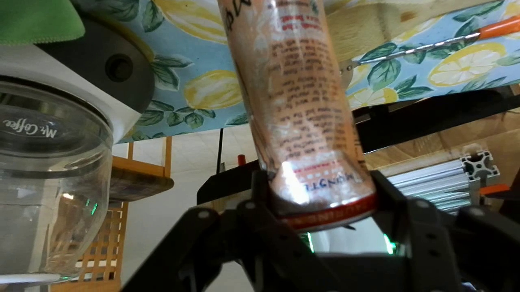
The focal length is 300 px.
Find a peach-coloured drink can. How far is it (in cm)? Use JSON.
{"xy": [309, 151], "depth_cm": 13.7}
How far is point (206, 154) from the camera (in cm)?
239.9
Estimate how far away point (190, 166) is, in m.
2.601
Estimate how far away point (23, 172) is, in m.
0.225
